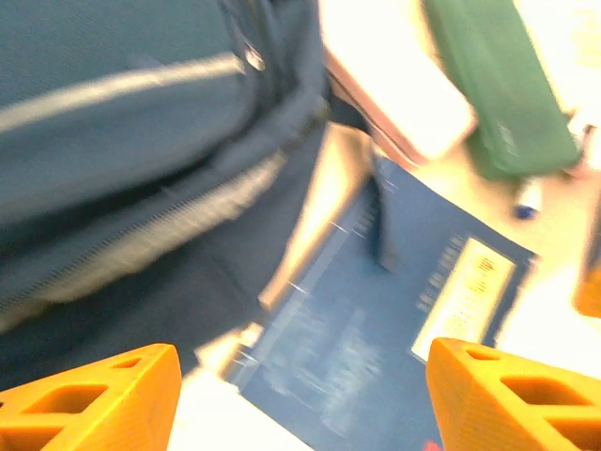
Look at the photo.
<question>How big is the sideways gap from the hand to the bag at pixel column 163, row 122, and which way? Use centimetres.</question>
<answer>6.5 left</answer>
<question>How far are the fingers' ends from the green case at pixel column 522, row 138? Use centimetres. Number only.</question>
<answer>25.4</answer>
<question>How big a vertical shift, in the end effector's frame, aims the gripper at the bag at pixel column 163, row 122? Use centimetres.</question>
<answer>3.8 up</answer>
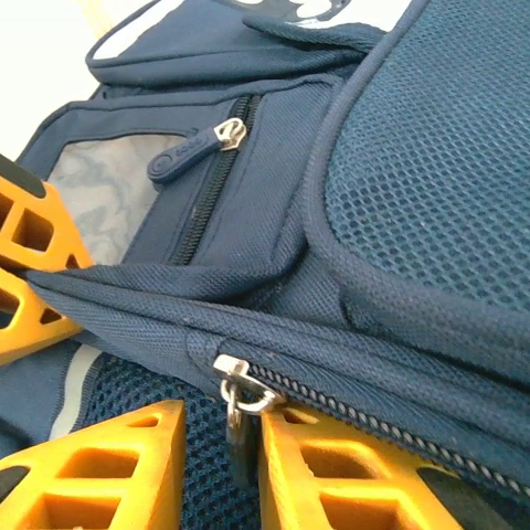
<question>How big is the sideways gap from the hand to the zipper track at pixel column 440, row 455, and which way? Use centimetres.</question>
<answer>3.0 right</answer>
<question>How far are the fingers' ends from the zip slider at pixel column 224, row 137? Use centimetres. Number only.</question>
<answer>10.3</answer>
